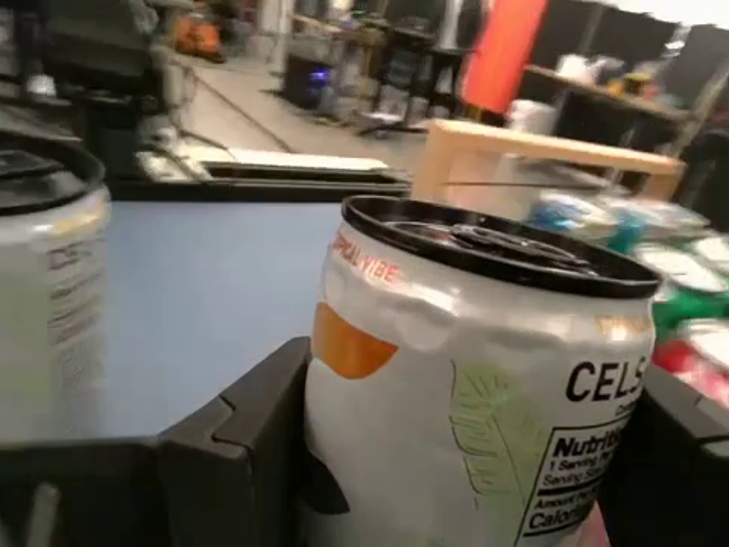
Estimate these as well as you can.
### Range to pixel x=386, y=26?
~425.5 cm

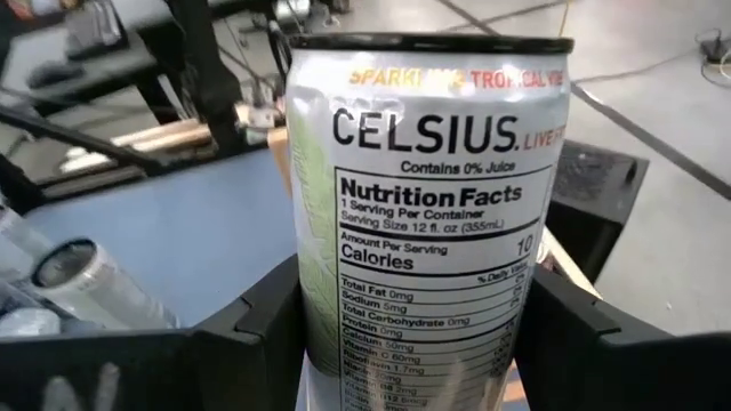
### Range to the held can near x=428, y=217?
~6.1 cm

